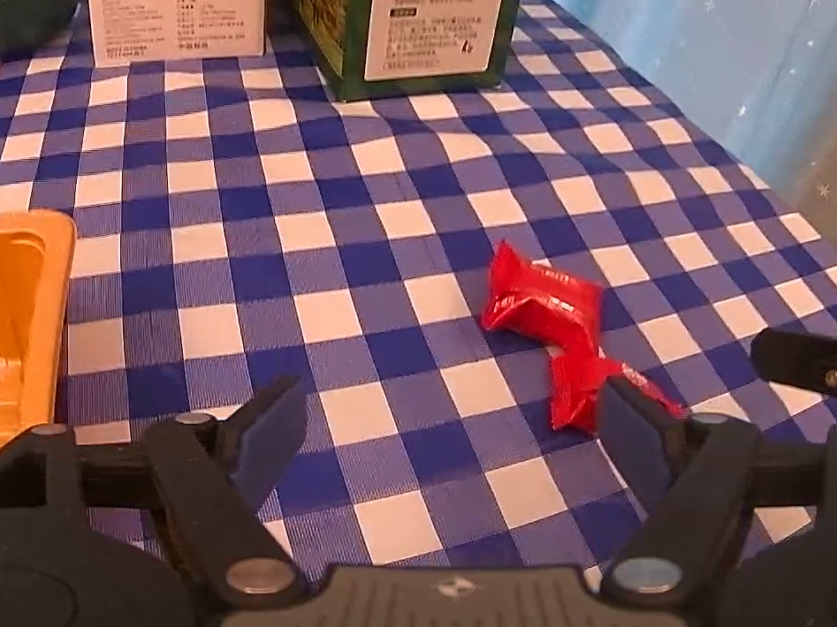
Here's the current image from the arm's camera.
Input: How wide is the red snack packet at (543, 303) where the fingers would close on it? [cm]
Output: About 3.4 centimeters, judging by the image.
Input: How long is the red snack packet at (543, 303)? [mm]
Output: I make the red snack packet at (543, 303) about 57 millimeters.
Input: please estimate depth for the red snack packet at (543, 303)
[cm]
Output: Maybe 30.1 centimeters.
